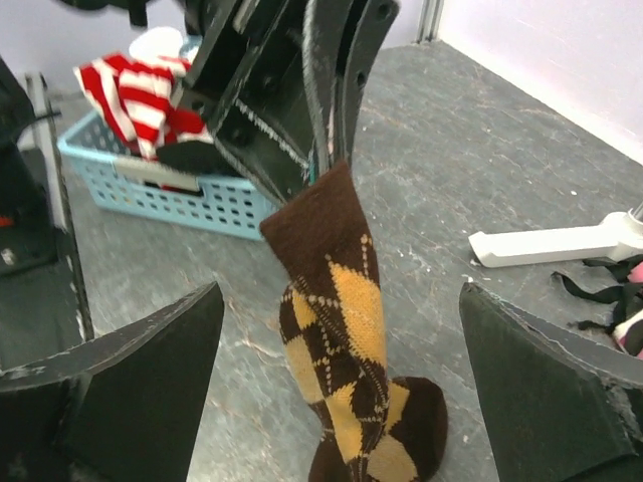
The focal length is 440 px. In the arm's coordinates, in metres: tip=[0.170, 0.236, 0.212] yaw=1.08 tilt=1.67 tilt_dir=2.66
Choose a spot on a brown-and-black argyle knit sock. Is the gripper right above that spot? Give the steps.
Brown-and-black argyle knit sock: at (316, 233)
Where the gripper would land: (336, 320)
Offset right in the image: about -0.009 m
Offset up in the image: about 0.023 m
Image right, in the arm's axes = (cos(yaw), sin(yaw)) = (cos(1.08), sin(1.08)) = (0.471, 0.882)
Image up, in the arm's axes = (-sin(yaw), cos(yaw)) = (-0.882, 0.471)
Move = offset right * image right + offset up * image up = -0.009 * (0.471, 0.882) + 0.023 * (-0.882, 0.471) = (-0.025, 0.003) m
Goal = tip + move = (0.170, 0.236) + (-0.025, 0.003) = (0.145, 0.239) m
Length of the move = sqrt((-0.025)^2 + 0.003^2) = 0.025 m
Lined up (within 0.02 m)? 0.025 >= 0.02, so no
